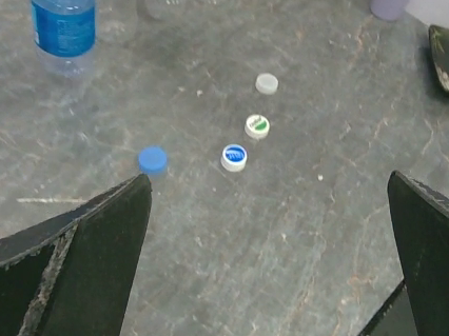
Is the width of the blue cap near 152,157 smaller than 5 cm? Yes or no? Yes.
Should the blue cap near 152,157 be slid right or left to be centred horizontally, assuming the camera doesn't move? Right.
